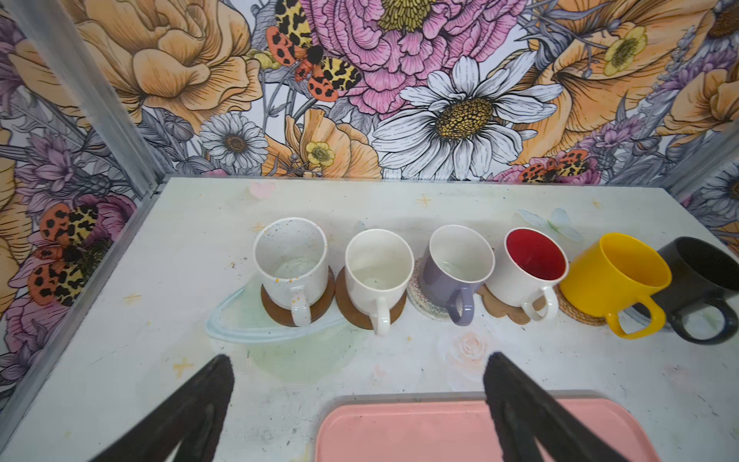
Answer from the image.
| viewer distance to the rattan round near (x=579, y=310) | 39 centimetres. |
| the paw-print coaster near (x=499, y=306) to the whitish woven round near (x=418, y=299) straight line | 13 centimetres. |
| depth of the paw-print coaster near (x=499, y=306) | 39 centimetres. |
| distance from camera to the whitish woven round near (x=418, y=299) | 39 centimetres. |
